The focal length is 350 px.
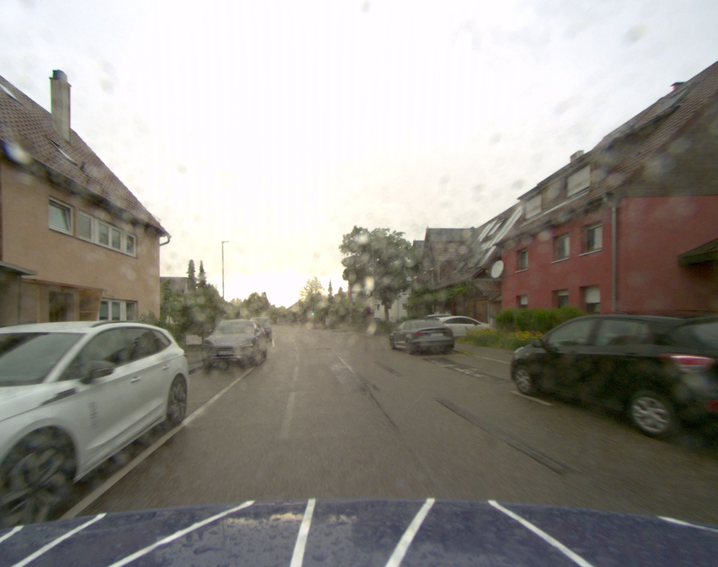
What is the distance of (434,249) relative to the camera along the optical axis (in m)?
34.1

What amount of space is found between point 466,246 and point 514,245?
14421 millimetres

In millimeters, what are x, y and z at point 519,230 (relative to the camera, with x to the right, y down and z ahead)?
(8402, -2711, 20703)

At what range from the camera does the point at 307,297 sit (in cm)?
7567

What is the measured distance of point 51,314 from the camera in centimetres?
935

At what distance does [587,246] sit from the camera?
15304 mm

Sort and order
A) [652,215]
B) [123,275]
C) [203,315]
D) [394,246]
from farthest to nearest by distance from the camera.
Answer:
[394,246] → [203,315] → [652,215] → [123,275]

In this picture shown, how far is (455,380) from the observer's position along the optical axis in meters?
9.18

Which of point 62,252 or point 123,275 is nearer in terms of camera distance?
point 62,252

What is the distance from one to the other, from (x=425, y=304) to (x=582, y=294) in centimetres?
2253

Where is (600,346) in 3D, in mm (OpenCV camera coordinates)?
(3308, 915, 5327)

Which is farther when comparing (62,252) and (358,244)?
(358,244)

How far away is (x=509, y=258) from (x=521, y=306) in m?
2.88

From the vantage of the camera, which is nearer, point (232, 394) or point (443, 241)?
point (232, 394)

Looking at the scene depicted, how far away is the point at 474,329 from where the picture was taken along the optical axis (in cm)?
2104

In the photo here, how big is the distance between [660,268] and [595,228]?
2.55 m

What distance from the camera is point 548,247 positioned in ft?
57.6

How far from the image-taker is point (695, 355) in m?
4.26

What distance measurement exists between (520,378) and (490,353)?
8.10 m

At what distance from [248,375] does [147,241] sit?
8.62 meters

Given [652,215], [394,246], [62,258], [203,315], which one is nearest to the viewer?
[62,258]

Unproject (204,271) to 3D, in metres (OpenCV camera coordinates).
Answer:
(-32.91, -2.48, 71.00)

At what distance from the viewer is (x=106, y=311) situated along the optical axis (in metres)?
11.6
